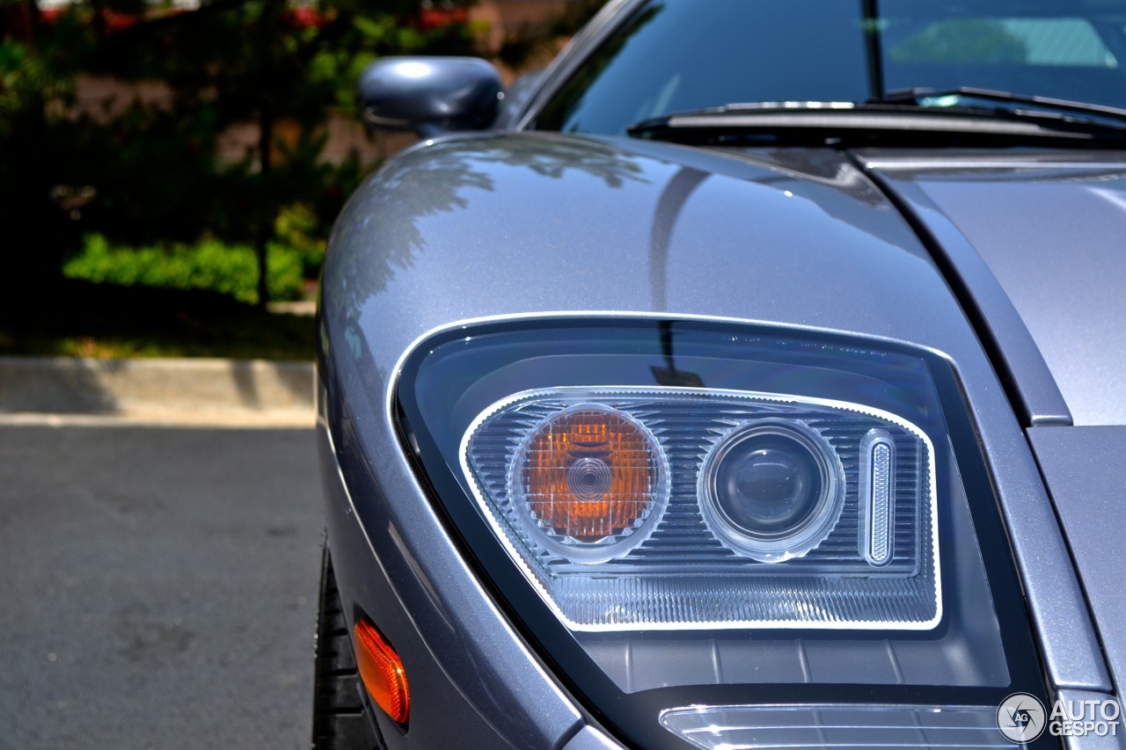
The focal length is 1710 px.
What's the minimum gripper opening that fits around the amber turn signal lamp at [589, 474], in centimetres? 8.4 cm.
Would you mind estimating how wide the projector headlight lens at [772, 489] is, in centimetres? 9.0 cm.
Give the depth of the headlight lens at [720, 513] relative to the camera. Measure in centimetres. 108.3 cm.
How far is the headlight reflector at [707, 508] from where the picture was taken, in centimetres? 108.1 cm.
For the log: distance between the headlight lens at [720, 513] and the headlight reflector at [707, 508], in centimetres? 0.9 cm.
